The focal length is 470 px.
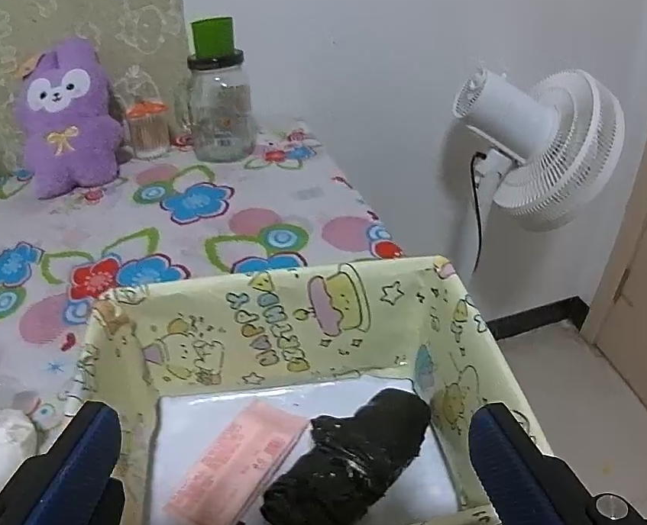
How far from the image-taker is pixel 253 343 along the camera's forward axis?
269 millimetres

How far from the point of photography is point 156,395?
0.918 feet

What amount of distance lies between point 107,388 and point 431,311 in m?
0.184

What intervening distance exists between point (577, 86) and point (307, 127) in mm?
452

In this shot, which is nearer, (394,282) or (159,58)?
(394,282)

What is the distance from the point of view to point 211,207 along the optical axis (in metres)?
0.512

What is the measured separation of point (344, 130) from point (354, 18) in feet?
0.648

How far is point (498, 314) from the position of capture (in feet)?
4.057

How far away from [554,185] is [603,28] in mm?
498

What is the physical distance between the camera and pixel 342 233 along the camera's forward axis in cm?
47.0

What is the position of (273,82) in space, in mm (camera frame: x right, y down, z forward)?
(-76, -289, 712)

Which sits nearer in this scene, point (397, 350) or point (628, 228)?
point (397, 350)

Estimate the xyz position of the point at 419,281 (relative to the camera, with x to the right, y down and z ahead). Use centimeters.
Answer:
(5.6, 1.1, 26.9)

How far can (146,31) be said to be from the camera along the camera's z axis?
605mm

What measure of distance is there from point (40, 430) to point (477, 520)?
28.8 centimetres

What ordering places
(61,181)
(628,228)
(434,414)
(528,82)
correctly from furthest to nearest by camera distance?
1. (628,228)
2. (528,82)
3. (61,181)
4. (434,414)

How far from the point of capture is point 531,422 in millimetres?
171

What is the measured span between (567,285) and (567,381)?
0.914ft

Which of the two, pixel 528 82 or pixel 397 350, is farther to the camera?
pixel 528 82

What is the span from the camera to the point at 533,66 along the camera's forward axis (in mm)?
820

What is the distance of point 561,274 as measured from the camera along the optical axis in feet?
3.990

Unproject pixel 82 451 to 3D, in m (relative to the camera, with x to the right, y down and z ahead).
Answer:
(-0.049, 0.039, 0.083)

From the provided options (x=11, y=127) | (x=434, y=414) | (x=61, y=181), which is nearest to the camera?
(x=434, y=414)
